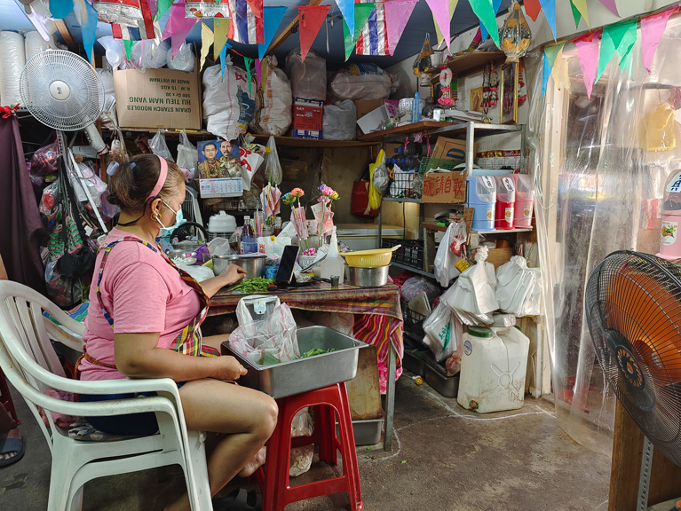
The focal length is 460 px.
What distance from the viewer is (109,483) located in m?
2.20

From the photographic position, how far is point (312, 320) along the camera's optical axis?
241 cm

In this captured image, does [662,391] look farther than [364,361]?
No

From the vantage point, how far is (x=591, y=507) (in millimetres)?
2045

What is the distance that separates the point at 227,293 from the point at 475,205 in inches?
68.1

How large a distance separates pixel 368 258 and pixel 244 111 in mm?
2474

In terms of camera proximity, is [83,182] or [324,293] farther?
[83,182]

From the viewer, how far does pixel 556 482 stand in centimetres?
222

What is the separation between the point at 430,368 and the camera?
3.33m

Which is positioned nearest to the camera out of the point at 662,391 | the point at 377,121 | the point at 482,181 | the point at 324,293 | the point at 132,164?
the point at 662,391

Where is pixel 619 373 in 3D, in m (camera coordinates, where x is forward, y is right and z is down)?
(1.47, 0.89, 0.37)

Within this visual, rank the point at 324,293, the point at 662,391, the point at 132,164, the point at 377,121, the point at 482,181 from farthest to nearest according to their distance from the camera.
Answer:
the point at 377,121
the point at 482,181
the point at 324,293
the point at 132,164
the point at 662,391

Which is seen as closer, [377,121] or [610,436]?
[610,436]

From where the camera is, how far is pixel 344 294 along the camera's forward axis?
7.31ft

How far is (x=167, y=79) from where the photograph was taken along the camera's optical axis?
156 inches

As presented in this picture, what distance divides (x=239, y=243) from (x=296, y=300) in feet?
3.07

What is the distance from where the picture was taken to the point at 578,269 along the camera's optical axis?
2778 millimetres

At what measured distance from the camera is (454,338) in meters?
3.13

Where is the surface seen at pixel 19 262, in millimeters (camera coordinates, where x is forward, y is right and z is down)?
(3540, -2494, 53)

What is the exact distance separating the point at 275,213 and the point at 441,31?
4.60ft

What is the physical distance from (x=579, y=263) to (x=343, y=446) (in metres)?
1.81

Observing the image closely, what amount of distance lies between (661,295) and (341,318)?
145 cm

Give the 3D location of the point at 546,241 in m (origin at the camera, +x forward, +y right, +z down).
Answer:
(3.02, 1.34, -0.09)
